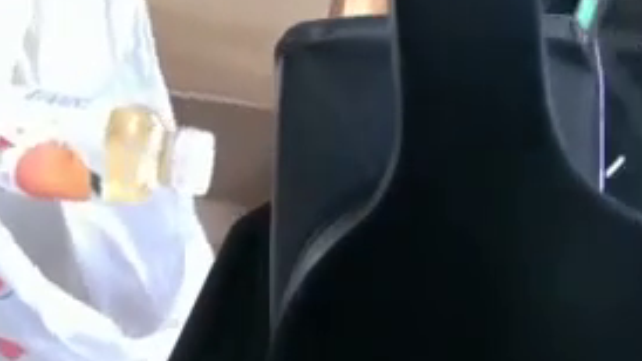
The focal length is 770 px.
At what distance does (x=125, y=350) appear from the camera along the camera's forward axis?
0.44m

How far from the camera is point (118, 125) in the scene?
0.44 meters

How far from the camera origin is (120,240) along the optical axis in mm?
542

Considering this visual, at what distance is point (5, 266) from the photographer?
0.42 meters

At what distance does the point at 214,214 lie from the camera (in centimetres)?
86.2

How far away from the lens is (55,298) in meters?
0.43

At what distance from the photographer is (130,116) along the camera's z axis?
445mm

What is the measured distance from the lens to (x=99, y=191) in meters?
0.44
